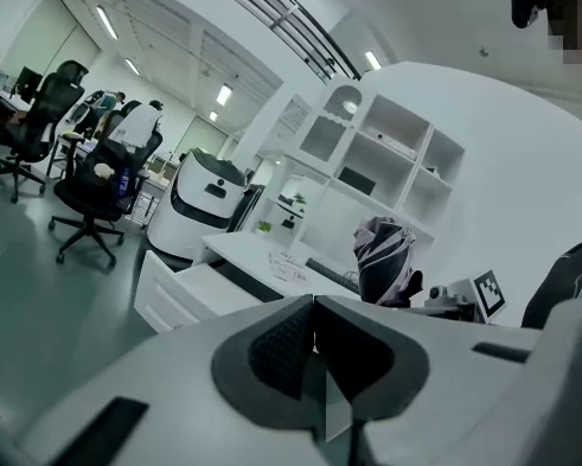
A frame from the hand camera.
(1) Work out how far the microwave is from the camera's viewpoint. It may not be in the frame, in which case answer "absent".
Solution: absent
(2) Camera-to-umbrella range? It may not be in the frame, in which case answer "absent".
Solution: 20.2 cm.
